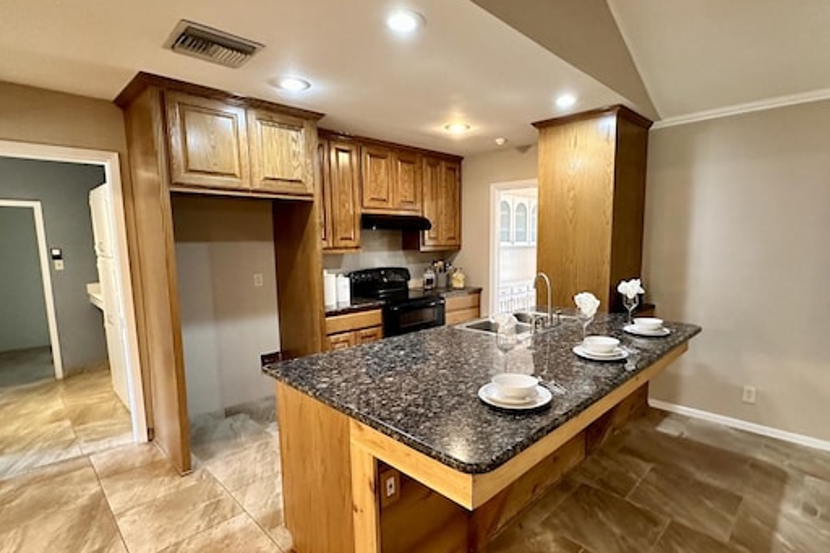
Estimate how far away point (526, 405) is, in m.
1.416
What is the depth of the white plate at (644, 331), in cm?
244.5
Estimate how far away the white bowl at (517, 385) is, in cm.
141.4
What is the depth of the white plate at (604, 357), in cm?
196.3
